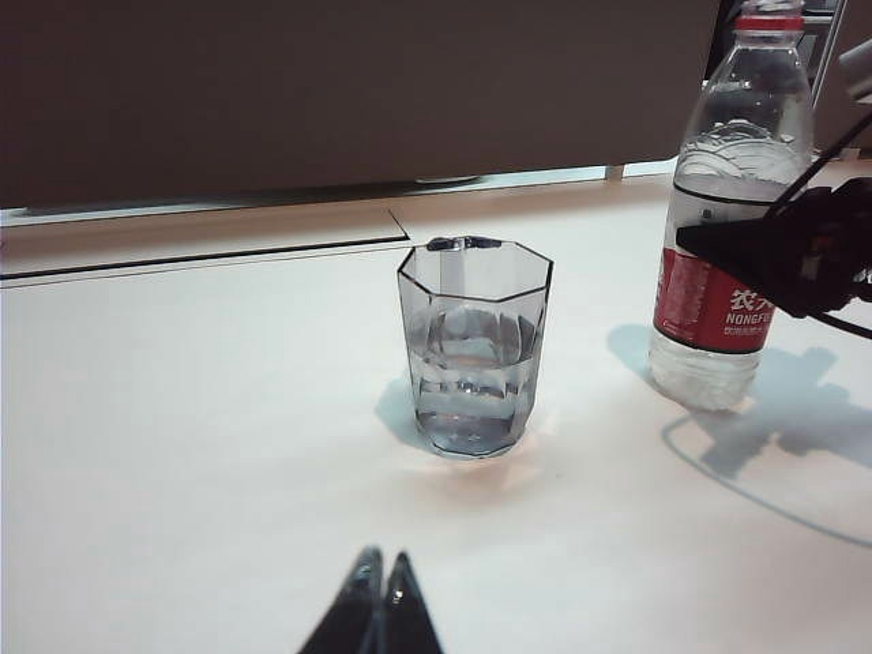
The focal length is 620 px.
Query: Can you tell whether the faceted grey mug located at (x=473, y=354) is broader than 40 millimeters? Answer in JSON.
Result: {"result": true}
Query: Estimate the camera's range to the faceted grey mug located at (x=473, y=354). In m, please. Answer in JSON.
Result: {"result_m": 0.304}
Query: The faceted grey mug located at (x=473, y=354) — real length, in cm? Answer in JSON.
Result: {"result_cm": 12.3}
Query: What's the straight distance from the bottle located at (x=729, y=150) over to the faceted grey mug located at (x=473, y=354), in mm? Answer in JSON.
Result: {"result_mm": 168}
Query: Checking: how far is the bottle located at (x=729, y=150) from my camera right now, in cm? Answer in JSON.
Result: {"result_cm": 31.7}
